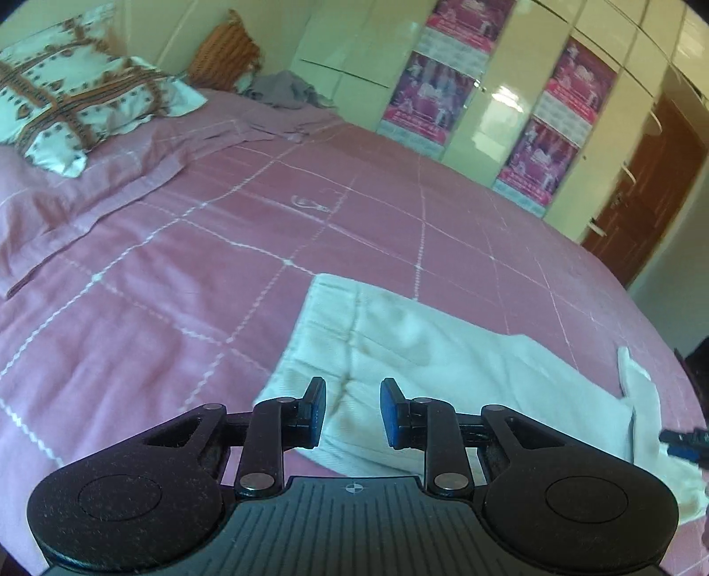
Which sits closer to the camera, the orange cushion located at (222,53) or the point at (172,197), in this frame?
the point at (172,197)
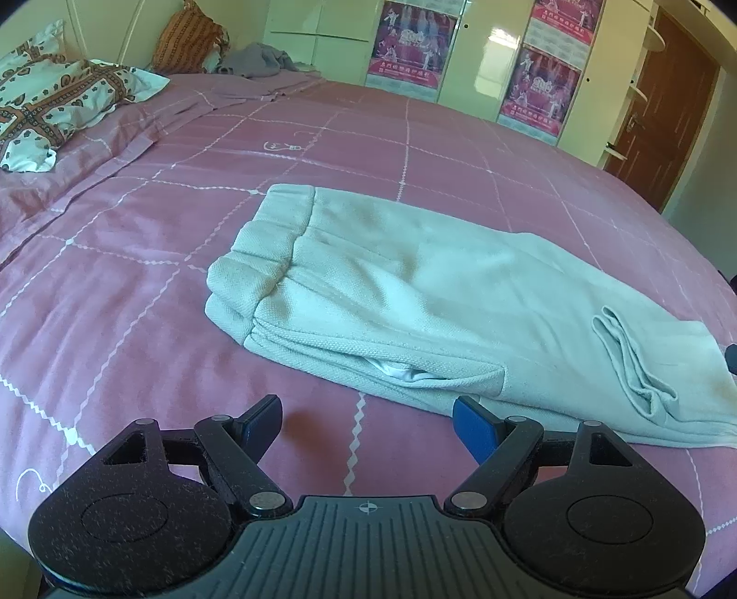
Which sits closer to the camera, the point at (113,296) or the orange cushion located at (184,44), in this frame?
the point at (113,296)
